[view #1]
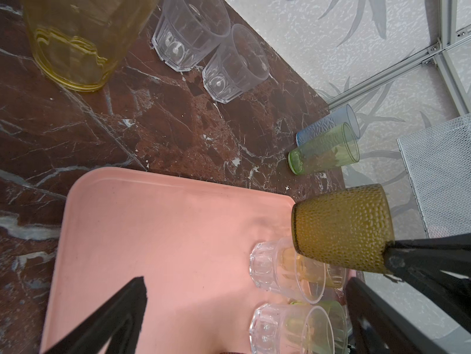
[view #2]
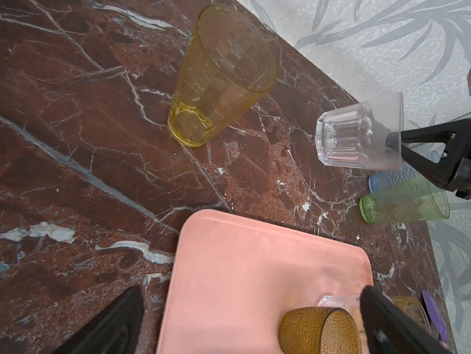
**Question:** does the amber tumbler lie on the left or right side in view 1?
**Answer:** Right

